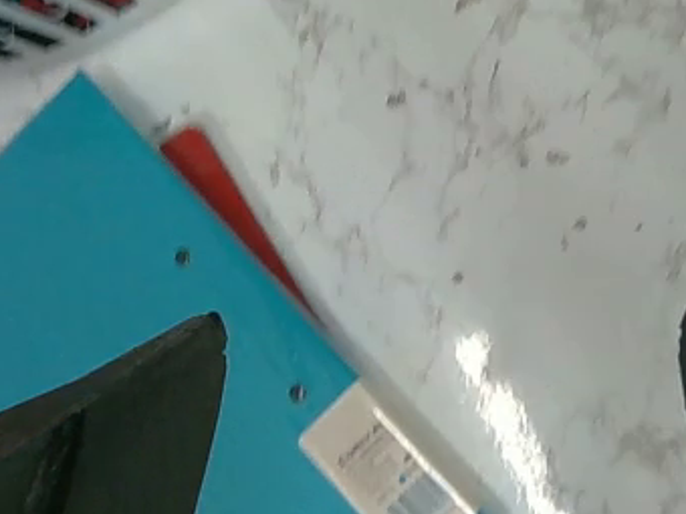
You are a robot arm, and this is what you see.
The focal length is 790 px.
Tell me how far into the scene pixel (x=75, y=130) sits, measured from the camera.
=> I'd say 417 mm.
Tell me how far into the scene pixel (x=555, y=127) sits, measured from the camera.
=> I'd say 371 mm.
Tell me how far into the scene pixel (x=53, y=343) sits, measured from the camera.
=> I'd say 415 mm.
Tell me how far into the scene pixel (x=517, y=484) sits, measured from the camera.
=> I'd say 369 mm.
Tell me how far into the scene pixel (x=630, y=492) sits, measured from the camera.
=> I'd say 353 mm.
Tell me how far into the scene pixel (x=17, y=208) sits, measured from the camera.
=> I'd say 424 mm.
